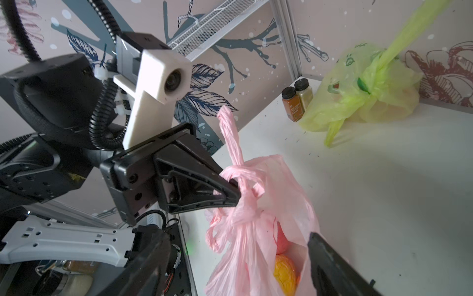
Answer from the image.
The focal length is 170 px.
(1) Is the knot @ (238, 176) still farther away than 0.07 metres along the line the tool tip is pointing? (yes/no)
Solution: No
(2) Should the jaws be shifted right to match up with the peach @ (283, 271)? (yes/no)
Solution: Yes
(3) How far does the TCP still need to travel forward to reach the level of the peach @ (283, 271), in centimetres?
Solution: About 11.3 centimetres
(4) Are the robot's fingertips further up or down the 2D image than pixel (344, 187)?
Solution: Down
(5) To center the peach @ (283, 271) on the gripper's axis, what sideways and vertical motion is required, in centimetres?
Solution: Right by 8.3 centimetres, down by 23.6 centimetres
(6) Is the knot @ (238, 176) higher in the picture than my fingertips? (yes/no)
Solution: Yes
